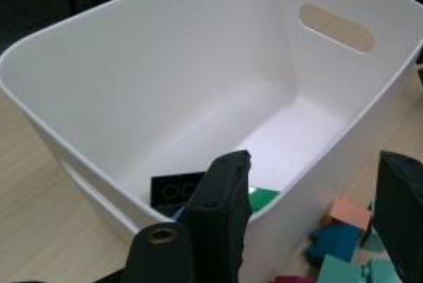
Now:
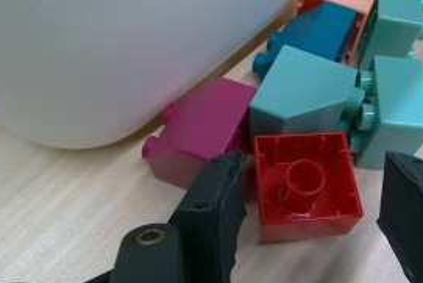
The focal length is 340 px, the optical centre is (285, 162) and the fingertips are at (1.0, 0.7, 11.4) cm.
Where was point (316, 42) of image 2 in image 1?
[341, 251]
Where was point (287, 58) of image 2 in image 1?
[329, 264]
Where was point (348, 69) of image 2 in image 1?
[358, 268]
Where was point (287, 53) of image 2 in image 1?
[329, 260]
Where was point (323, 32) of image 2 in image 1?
[344, 243]
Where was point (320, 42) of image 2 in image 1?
[344, 251]
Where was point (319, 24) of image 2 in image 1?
[342, 238]
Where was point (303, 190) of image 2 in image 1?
out of view
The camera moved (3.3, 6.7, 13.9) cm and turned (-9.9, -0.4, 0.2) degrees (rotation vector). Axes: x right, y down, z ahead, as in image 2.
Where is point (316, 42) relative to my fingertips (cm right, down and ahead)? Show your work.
In image 1: (341, 251)
Lens distortion: small
Without the rotation = (341, 251) rotated by (9.9, 0.4, -0.2) degrees = (342, 190)
Parallax in y = 190 - 42 = 148 px
Pixels from centre = 190 - 162 = 28 px
Depth = (focal length * move down - pixels from centre * move ahead) / parallax = (340 * 6.7 - 28 * 13.9) / 148 = (2278 - 389.2) / 148 = 1888.8 / 148 = 12.8 cm
Right of the camera = (x - centre x) * depth / focal length = (316 - 285) * 12.8 / 340 = 1.2 cm
Down from the camera = (y - centre y) * depth / focal length = (42 - 162) * 12.8 / 340 = -4.5 cm
Offset = (right, down, depth) - fingertips = (1.2, -4.5, 12.8) - (1.0, 0.7, 11.4) = (0.2, -5.2, 1.4) cm
Would closing now pinch that exact spot? no
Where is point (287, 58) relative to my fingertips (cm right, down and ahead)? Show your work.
In image 1: (329, 264)
Lens distortion: small
Without the rotation = (329, 264) rotated by (9.9, 0.4, -0.2) degrees = (330, 202)
Parallax in y = 202 - 58 = 144 px
Pixels from centre = 202 - 162 = 40 px
Depth = (focal length * move down - pixels from centre * move ahead) / parallax = (340 * 6.7 - 40 * 13.9) / 144 = (2278 - 556) / 144 = 1722 / 144 = 12.0 cm
Right of the camera = (x - centre x) * depth / focal length = (287 - 285) * 12.0 / 340 = 0.1 cm
Down from the camera = (y - centre y) * depth / focal length = (58 - 162) * 12.0 / 340 = -3.7 cm
Offset = (right, down, depth) - fingertips = (0.1, -3.7, 12.0) - (1.0, 0.7, 11.4) = (-0.9, -4.4, 0.6) cm
Would closing now pinch that exact spot? no
